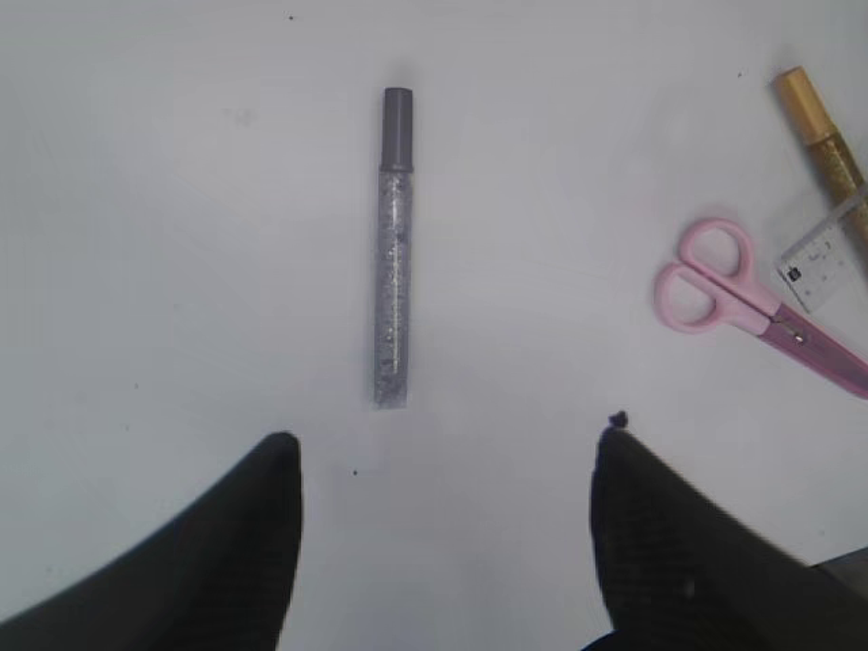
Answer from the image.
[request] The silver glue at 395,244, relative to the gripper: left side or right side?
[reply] left
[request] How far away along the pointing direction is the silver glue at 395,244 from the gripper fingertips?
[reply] 0.156 m
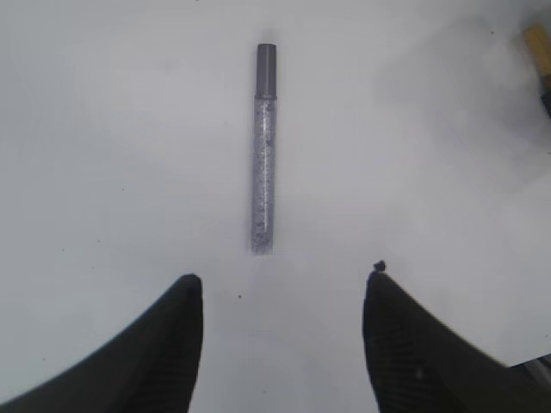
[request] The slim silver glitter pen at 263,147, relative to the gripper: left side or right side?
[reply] left
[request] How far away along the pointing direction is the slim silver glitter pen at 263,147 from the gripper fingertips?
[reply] 0.153 m
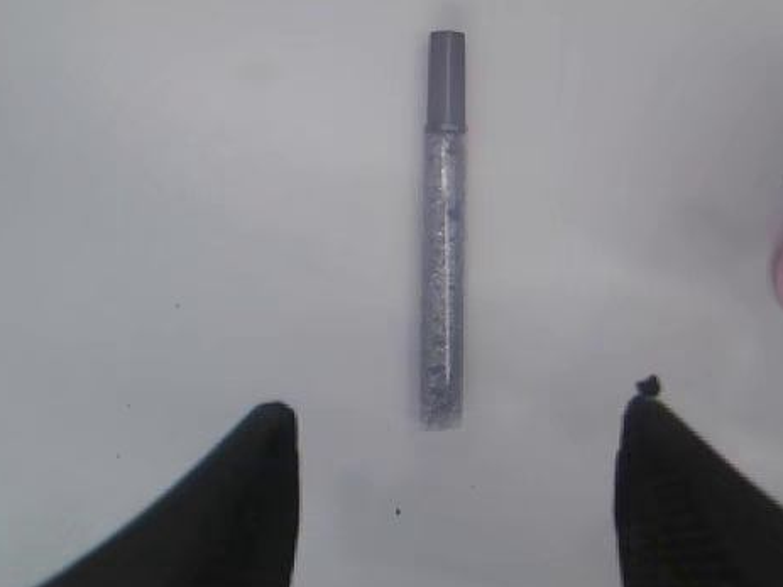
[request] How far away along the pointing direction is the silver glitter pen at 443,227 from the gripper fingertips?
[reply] 0.150 m
